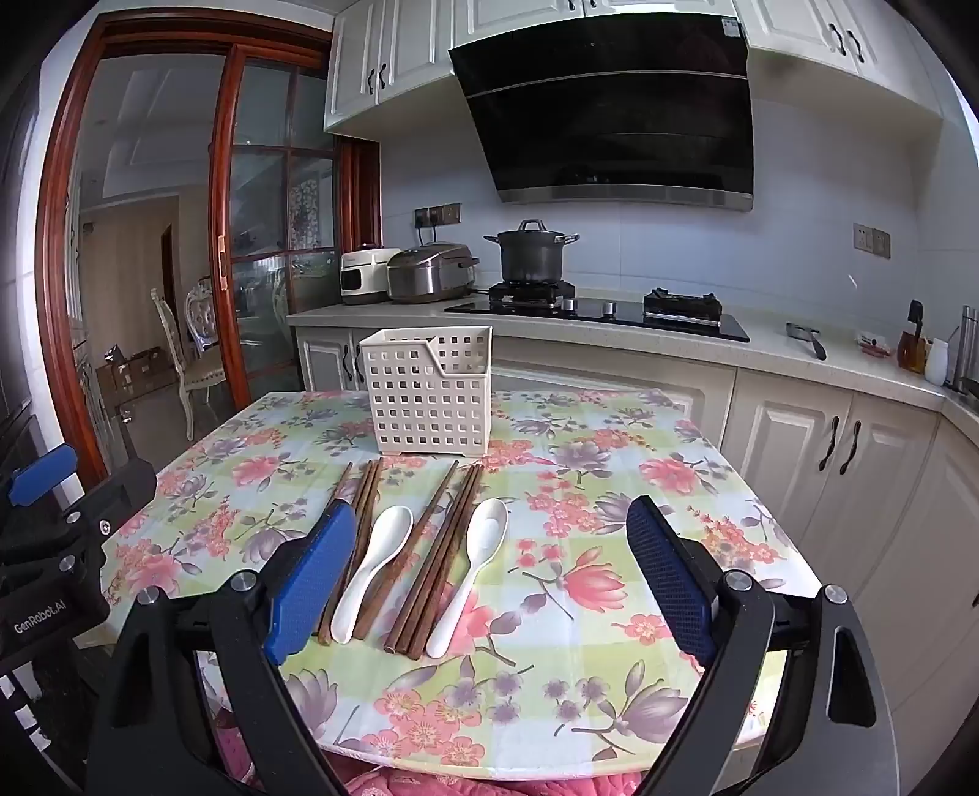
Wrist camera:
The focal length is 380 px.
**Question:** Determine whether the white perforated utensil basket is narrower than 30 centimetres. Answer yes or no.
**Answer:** yes

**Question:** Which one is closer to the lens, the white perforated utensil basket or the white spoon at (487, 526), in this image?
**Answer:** Weighing the white perforated utensil basket against the white spoon at (487, 526) for camera distance, the nearer is the white spoon.

